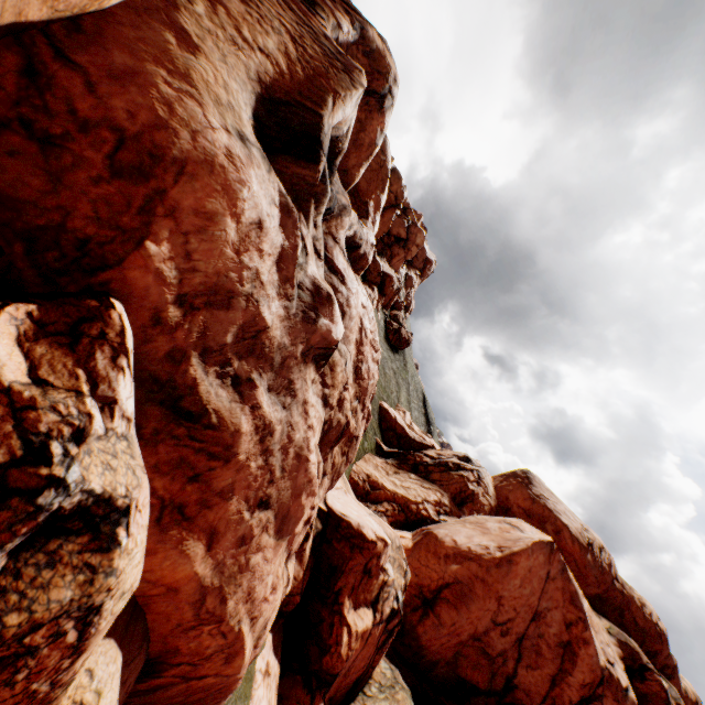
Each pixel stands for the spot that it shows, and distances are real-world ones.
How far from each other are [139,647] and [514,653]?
2954 cm

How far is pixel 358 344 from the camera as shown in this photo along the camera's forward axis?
23.4ft

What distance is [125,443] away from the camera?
2.54m

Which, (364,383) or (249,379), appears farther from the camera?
(364,383)

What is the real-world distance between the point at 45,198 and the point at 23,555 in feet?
6.98

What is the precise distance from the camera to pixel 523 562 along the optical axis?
2248cm

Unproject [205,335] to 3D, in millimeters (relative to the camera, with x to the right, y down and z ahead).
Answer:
(-1335, -155, 3199)

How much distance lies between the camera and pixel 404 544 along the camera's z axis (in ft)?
84.9

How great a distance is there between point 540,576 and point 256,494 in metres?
27.1

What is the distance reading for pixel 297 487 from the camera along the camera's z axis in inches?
196

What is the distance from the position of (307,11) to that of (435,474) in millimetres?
38969

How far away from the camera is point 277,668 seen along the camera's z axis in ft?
33.6

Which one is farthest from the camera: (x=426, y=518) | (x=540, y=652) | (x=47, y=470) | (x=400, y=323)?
(x=400, y=323)

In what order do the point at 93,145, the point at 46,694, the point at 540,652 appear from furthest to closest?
the point at 540,652, the point at 46,694, the point at 93,145

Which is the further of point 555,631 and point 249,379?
point 555,631

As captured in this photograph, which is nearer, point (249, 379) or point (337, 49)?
point (249, 379)

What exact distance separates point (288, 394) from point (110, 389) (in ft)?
7.35

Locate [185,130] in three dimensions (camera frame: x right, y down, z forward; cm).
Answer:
(-116, -155, 246)

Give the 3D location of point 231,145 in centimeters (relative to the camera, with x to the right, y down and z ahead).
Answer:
(-95, -163, 279)

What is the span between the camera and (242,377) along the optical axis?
12.3 feet

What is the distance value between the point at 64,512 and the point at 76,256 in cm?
163

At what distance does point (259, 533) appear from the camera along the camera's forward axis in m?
4.54

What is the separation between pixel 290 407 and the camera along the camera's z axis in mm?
4562
